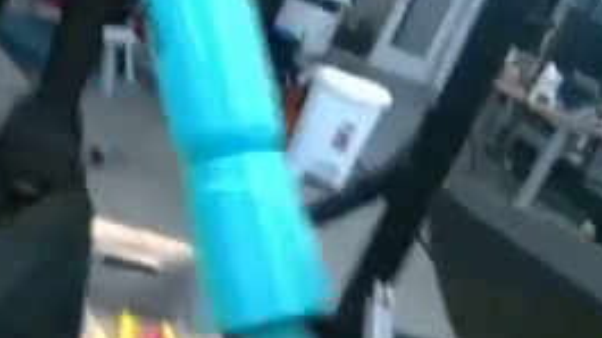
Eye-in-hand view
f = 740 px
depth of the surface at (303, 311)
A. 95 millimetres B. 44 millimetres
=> A.
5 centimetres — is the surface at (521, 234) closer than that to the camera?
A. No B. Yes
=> A.
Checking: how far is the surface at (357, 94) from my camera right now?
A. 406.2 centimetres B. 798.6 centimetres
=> A.
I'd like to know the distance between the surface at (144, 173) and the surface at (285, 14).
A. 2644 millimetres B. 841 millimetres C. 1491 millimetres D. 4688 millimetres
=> C.
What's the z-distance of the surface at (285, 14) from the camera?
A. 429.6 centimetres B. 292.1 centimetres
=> A.
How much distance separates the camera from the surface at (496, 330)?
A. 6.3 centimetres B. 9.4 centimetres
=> B.
